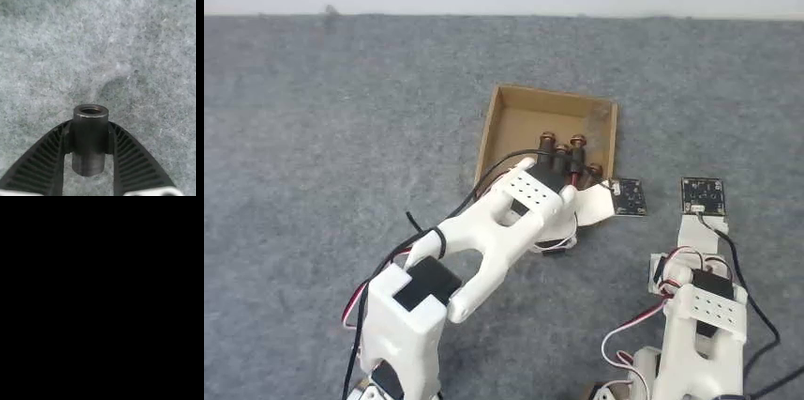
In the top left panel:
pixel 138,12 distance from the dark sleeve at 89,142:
0.087m.
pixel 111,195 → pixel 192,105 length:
0.078m.
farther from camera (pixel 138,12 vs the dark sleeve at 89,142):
Pixel 138,12.
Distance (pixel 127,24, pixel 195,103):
0.068m.
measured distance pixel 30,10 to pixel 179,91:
0.107m.
